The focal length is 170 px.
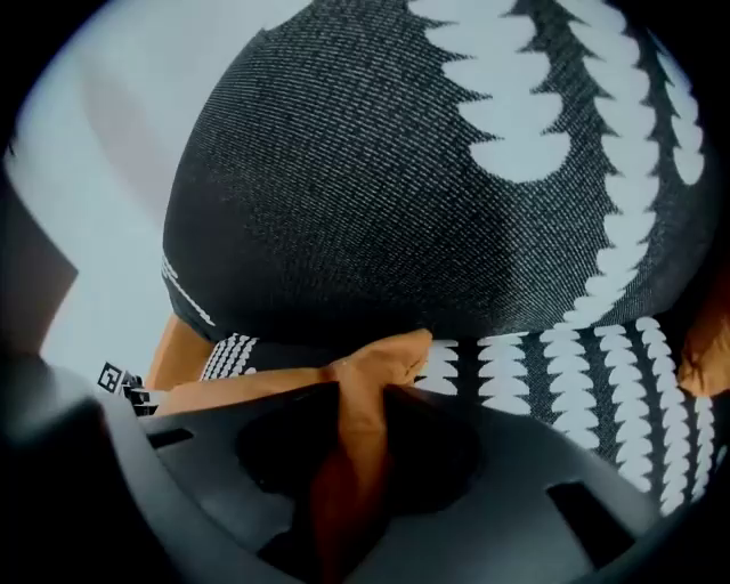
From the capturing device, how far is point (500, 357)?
0.398 feet

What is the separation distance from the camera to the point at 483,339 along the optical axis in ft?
0.455

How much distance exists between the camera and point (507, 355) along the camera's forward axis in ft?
0.391

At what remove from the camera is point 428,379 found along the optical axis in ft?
0.462

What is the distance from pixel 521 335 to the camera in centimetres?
12.2

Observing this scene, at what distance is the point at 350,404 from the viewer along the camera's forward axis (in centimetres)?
8.8

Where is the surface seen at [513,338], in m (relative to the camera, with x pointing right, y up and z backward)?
(0.132, -0.037, -0.125)

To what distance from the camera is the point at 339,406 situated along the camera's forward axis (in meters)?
0.091

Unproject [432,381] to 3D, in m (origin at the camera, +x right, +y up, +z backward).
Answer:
(0.059, -0.075, -0.138)

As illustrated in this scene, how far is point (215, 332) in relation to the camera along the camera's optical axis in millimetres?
380

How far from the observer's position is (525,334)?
0.398 ft
